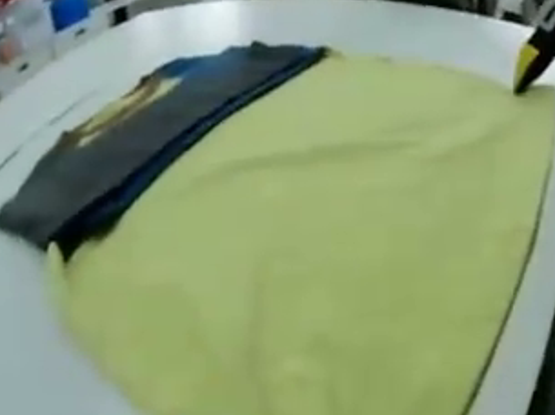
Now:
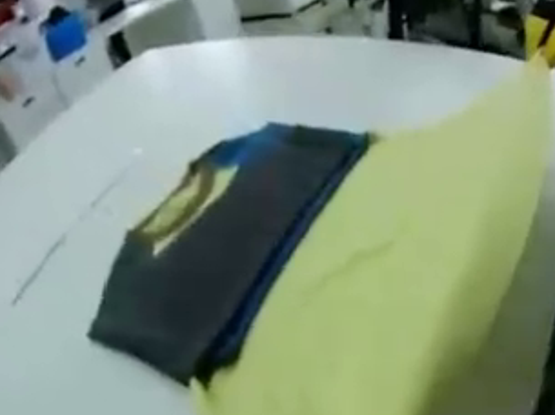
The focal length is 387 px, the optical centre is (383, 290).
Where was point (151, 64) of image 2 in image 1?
[144, 23]
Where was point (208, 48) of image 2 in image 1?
[201, 8]
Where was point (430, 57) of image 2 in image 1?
[421, 10]
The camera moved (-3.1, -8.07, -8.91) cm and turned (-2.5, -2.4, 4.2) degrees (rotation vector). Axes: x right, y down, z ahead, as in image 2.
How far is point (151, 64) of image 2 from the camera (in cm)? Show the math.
Same point in image 1: (144, 23)
Lens distortion: too large to triangulate
Depth by eye: about 73.3 cm
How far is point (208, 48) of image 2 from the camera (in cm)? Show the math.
Same point in image 1: (201, 8)
Lens distortion: too large to triangulate
Depth by eye: about 72.2 cm
